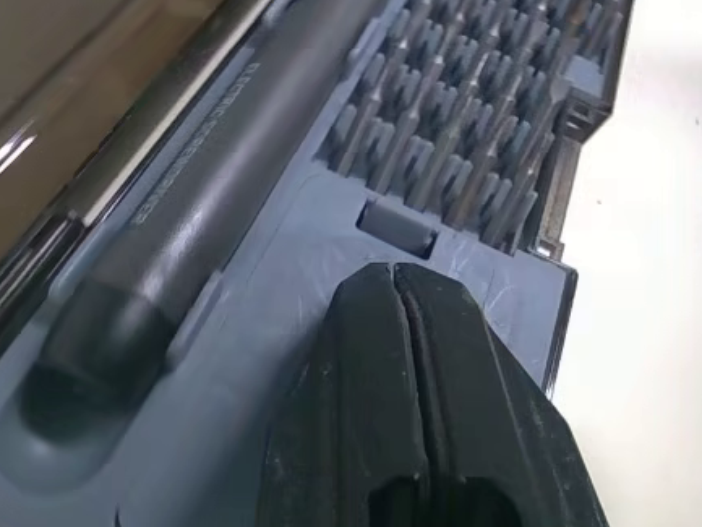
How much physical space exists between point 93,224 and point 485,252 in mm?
67

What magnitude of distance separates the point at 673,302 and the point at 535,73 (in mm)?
60

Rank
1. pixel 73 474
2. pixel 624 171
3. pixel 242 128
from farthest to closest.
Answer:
pixel 624 171 → pixel 242 128 → pixel 73 474

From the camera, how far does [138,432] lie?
8.7 centimetres

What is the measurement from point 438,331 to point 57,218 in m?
0.069

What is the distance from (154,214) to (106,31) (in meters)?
0.058

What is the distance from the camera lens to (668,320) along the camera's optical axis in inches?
5.60

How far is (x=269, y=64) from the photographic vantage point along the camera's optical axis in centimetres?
12.1

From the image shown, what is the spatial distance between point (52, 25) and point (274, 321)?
0.084m

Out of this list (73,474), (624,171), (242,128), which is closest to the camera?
(73,474)

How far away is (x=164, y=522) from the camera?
0.083 meters

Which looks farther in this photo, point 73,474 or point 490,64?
point 490,64

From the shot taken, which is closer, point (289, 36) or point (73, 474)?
point (73, 474)

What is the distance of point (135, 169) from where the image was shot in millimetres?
113

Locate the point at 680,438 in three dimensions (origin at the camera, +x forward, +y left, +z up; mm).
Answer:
(129, -65, -35)

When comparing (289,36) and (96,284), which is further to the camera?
(289,36)

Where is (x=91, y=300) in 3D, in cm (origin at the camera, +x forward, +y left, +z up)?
(8.9, 3.6, -0.5)

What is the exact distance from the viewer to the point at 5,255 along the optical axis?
0.100 m

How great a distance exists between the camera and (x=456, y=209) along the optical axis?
0.118 meters

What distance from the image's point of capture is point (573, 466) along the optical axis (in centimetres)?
6.2

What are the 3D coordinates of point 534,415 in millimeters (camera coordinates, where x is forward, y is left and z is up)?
(65, -18, -15)

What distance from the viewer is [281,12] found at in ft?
0.443
